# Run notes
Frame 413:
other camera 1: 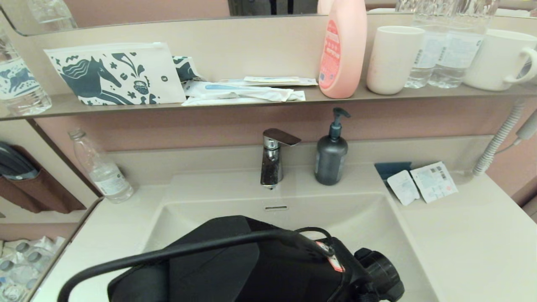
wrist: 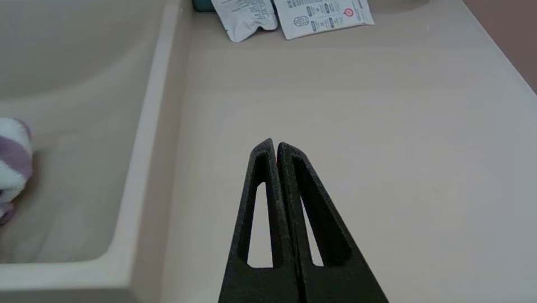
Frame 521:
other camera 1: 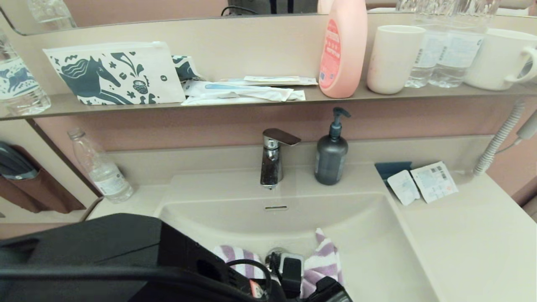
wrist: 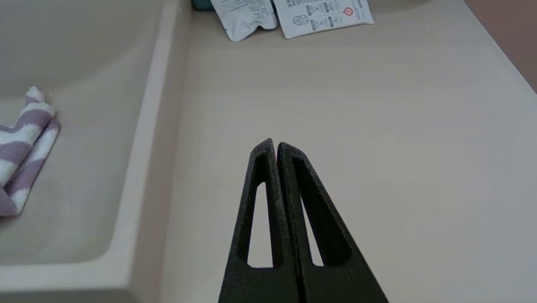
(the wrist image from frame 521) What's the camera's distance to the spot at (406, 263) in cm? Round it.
26

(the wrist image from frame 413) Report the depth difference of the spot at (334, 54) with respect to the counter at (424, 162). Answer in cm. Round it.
10

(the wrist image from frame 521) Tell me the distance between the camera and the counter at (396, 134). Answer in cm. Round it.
34

